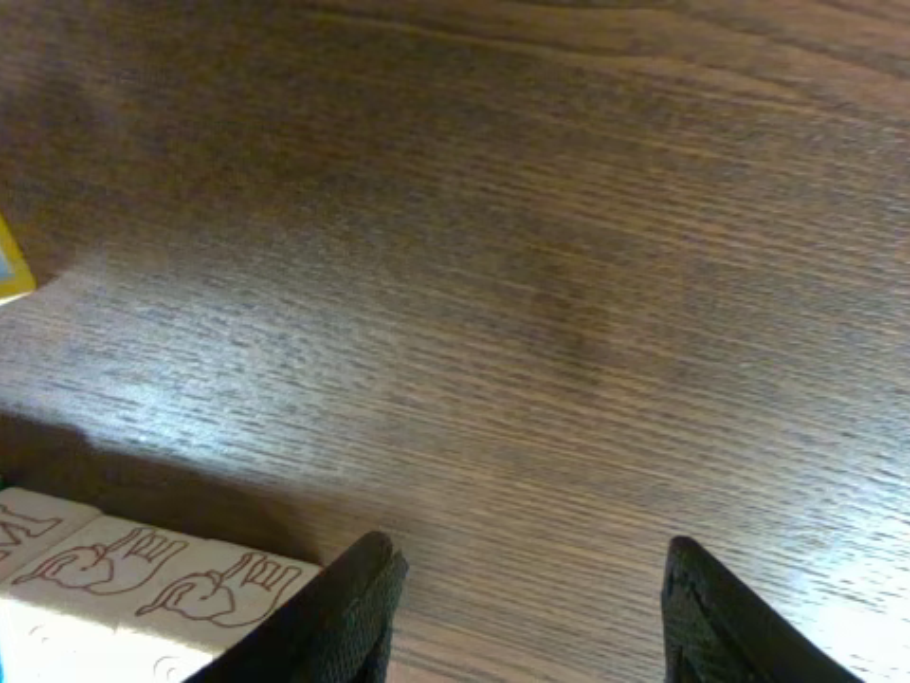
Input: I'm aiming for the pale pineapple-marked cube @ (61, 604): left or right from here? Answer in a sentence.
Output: The pale pineapple-marked cube @ (61, 604) is positioned to the gripper's left.
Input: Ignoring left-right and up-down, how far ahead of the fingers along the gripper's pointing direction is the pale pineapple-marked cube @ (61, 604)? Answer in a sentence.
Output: The approach-axis offset between the TCP and the pale pineapple-marked cube @ (61, 604) is 0.021 m.
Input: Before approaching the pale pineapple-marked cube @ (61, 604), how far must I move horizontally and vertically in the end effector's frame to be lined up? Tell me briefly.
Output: Go 0.097 m to the left and 0.032 m down.
